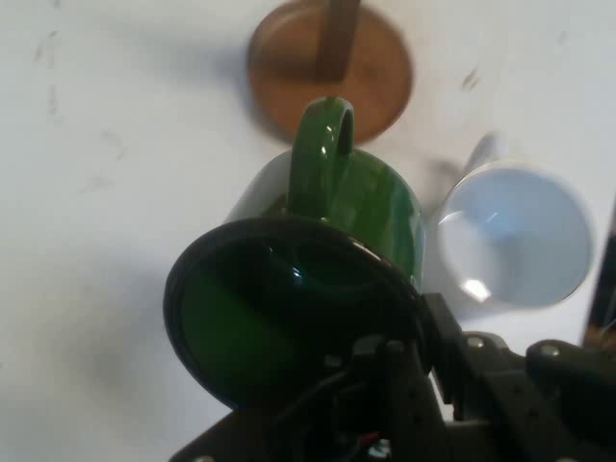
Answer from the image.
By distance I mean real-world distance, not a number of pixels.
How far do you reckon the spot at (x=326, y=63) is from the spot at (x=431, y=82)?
4.1 inches
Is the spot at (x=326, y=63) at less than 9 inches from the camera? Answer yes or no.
no
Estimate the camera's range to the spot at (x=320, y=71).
20.6 inches
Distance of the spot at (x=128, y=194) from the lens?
18.9 inches
